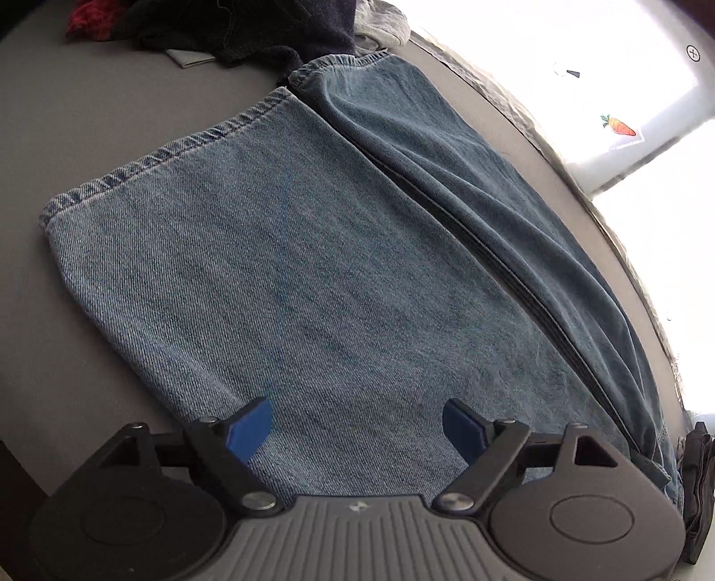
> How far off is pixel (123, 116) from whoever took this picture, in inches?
7.0
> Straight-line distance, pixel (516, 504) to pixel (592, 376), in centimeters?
33.8
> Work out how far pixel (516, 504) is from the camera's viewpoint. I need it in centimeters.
5.6
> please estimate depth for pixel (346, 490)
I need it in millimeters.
168
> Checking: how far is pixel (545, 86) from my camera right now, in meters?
0.412
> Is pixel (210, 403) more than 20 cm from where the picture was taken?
Nope.
